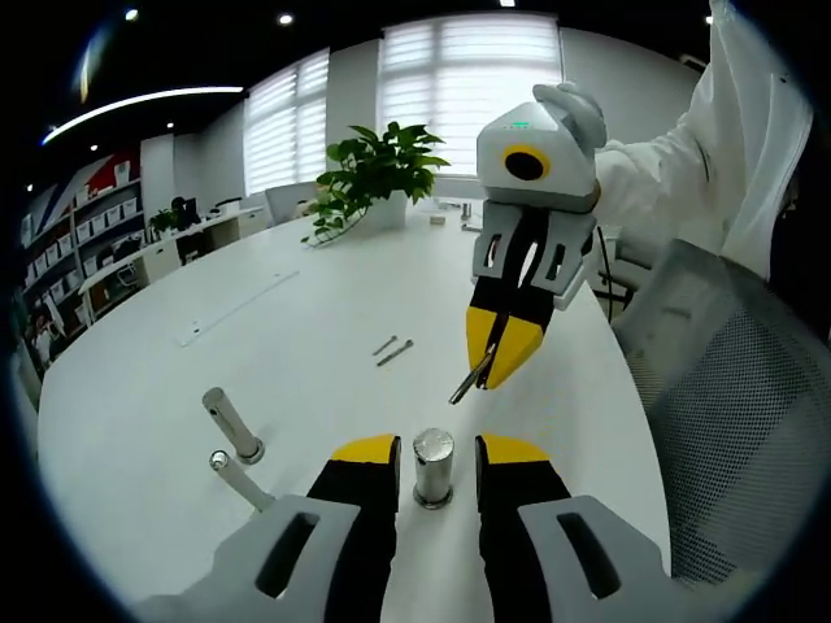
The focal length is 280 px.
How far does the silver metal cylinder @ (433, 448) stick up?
The silver metal cylinder @ (433, 448) stands 6.5 cm high.

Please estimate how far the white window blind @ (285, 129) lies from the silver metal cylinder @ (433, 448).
A string stretched from the white window blind @ (285, 129) to the silver metal cylinder @ (433, 448) would measure 387.1 cm.

